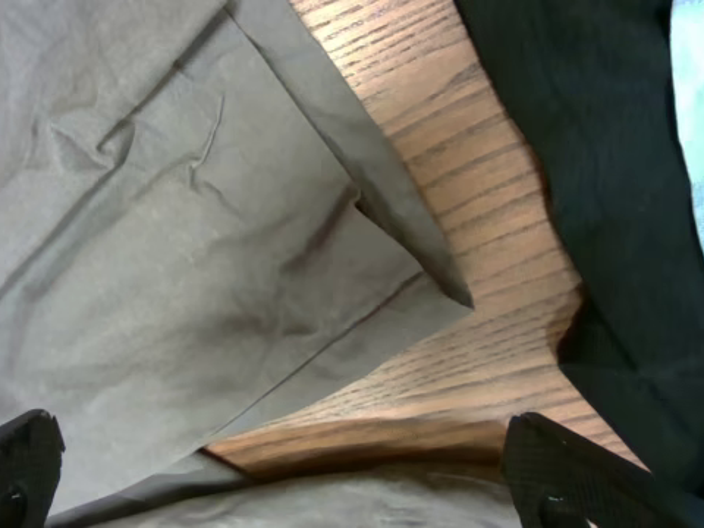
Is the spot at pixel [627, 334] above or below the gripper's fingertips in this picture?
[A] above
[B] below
[A] above
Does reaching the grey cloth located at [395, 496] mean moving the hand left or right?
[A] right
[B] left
[A] right
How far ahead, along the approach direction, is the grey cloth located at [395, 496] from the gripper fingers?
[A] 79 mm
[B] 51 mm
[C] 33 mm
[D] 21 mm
[A] 79 mm
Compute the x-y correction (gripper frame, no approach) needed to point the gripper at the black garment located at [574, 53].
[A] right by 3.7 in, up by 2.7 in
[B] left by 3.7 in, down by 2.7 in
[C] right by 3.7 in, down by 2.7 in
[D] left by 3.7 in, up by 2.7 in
[A] right by 3.7 in, up by 2.7 in
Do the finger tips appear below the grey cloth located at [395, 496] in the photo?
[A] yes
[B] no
[B] no
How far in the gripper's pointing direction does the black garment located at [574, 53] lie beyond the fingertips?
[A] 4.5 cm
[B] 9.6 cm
[B] 9.6 cm
